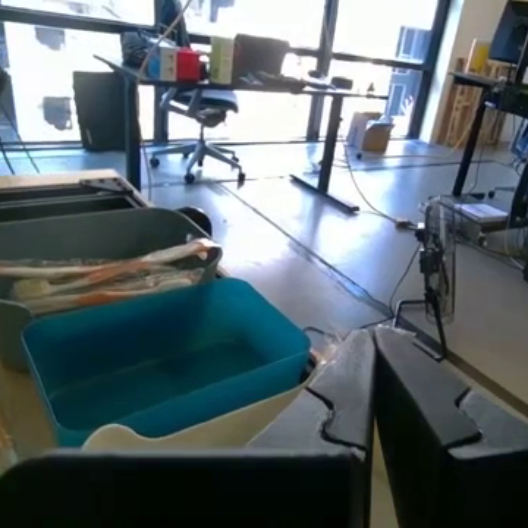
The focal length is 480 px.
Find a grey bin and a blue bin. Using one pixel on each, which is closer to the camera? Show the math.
Grey bin: pixel (113, 233), depth ≈ 49.9 cm
Blue bin: pixel (156, 361), depth ≈ 41.9 cm
Compare the depths: 41.9 < 49.9
Closer: blue bin
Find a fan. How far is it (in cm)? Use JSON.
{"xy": [436, 232], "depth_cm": 192.9}
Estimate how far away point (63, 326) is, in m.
0.36
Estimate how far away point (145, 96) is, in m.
3.32
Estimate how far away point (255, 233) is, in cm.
268.9
